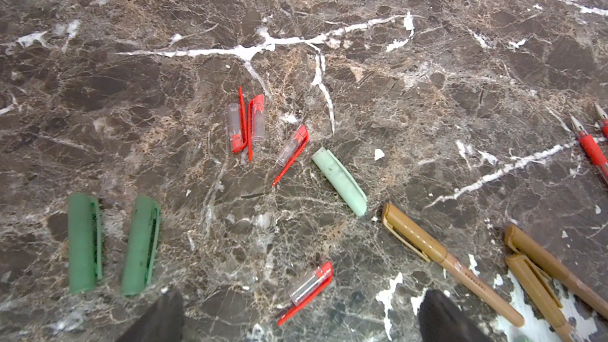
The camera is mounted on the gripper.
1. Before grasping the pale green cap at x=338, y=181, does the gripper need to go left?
no
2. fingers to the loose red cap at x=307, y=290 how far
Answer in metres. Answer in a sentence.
It's 0.129m.
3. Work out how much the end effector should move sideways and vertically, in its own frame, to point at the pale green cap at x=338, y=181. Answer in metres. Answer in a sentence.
You'd move 0.028m right and 0.048m down.
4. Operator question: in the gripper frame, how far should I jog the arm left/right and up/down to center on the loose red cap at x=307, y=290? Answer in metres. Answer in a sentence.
You'd move 0.004m right and 0.100m down.
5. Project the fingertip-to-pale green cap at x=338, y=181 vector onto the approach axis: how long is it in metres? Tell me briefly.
About 0.133m along the axis.
